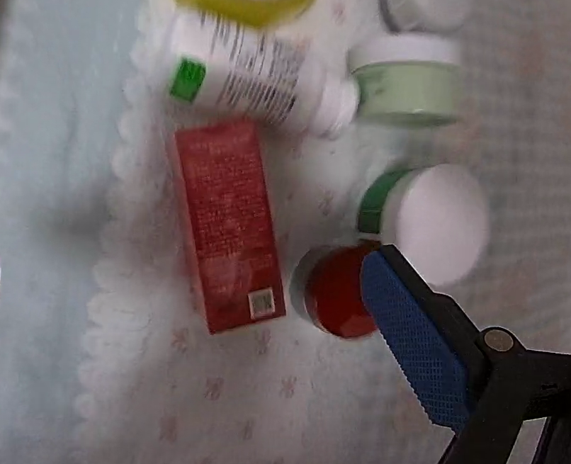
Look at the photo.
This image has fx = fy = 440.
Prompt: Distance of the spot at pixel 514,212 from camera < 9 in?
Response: No

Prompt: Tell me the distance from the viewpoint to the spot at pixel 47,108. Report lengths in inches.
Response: ~8.0 in

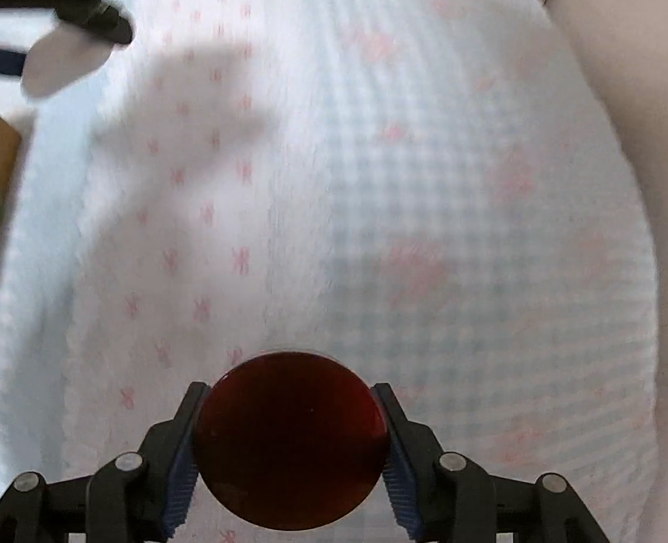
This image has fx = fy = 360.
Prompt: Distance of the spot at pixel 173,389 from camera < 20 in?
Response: Yes

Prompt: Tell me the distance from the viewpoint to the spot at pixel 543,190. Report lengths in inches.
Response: ~10.1 in

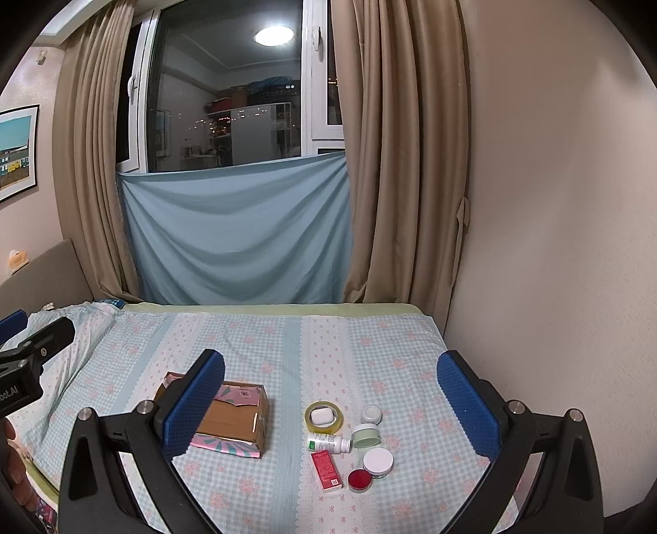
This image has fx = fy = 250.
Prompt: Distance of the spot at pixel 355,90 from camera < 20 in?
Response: No

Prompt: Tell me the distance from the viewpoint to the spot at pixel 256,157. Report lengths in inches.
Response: ~41.4 in

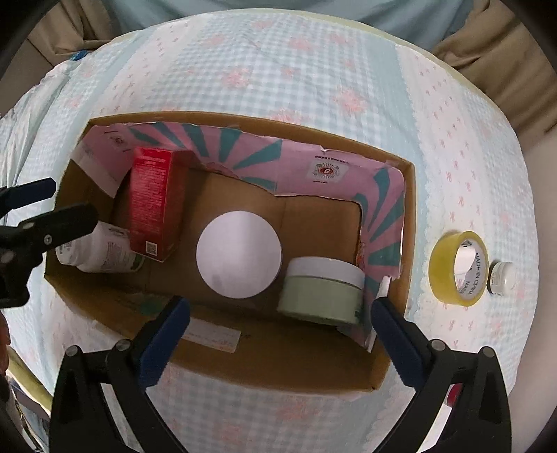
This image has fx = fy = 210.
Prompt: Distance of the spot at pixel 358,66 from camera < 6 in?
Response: No

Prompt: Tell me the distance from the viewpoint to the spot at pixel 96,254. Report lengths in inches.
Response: ~5.2 in

